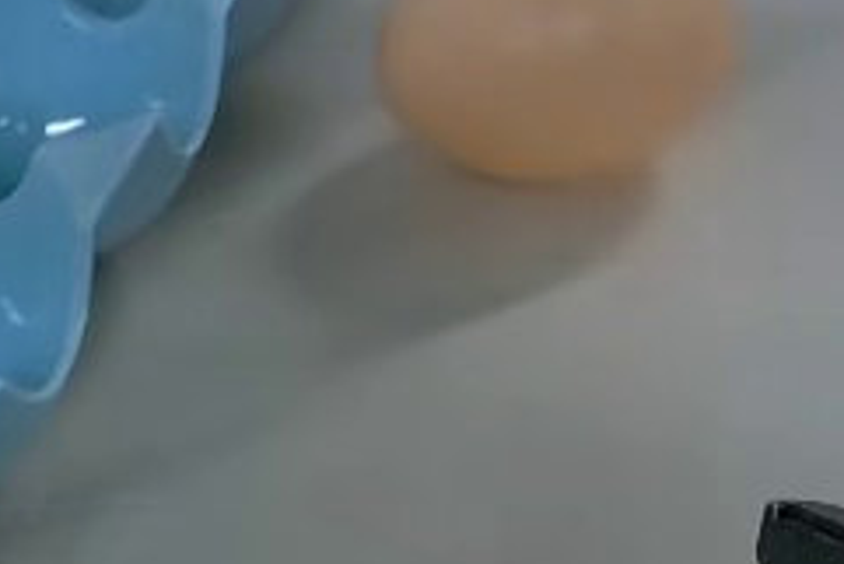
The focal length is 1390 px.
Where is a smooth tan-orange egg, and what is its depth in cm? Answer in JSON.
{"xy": [562, 36], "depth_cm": 17.9}
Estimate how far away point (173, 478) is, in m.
0.178
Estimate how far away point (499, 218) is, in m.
0.200
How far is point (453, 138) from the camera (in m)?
0.195
